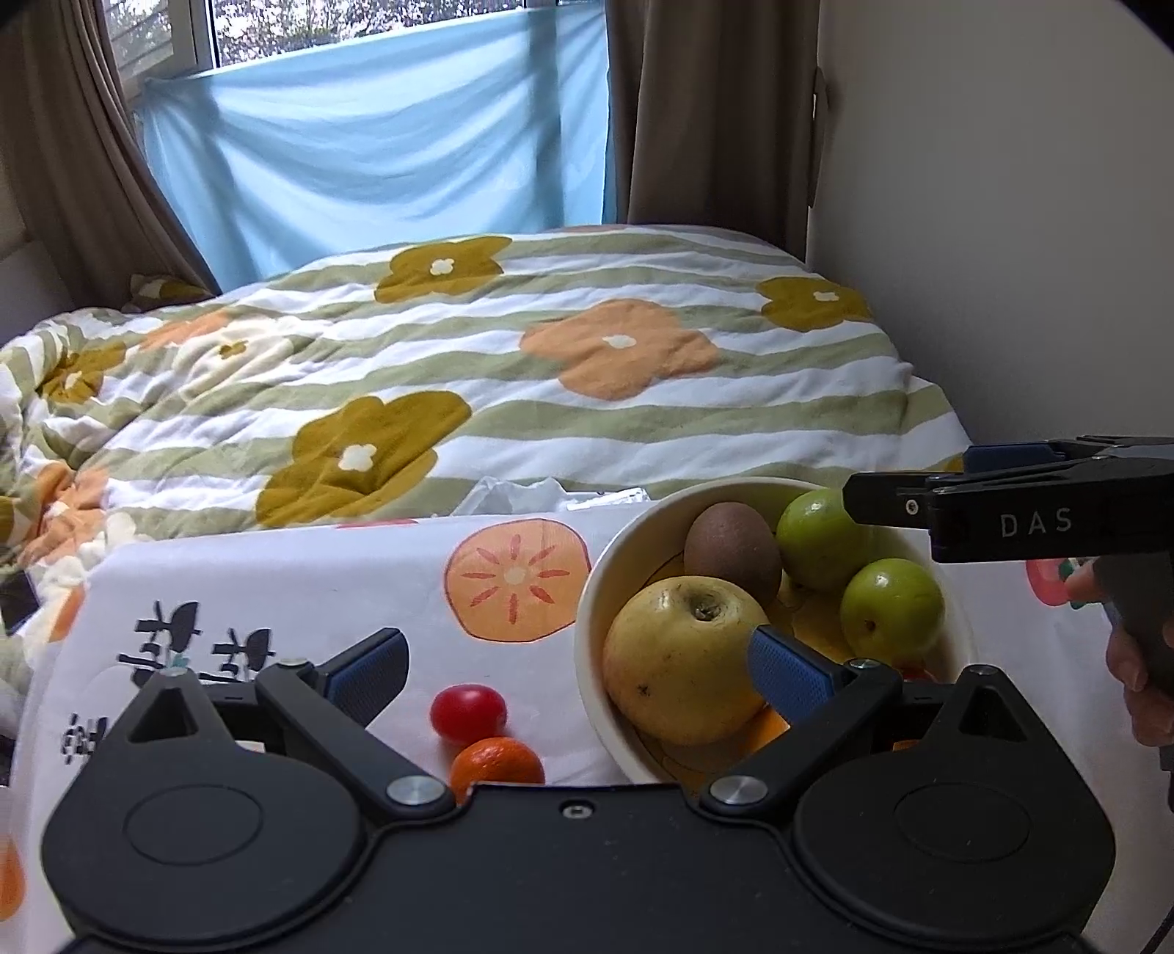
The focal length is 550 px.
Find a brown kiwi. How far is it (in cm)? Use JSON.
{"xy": [731, 544], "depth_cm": 26.2}
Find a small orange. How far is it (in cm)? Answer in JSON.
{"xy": [497, 762], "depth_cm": 20.0}
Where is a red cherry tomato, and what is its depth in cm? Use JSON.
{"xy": [467, 710], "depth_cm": 22.7}
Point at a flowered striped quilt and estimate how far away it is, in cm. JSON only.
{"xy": [514, 381], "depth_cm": 74.1}
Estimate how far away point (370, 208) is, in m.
1.266
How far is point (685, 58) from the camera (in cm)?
92.7
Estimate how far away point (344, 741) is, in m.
0.071
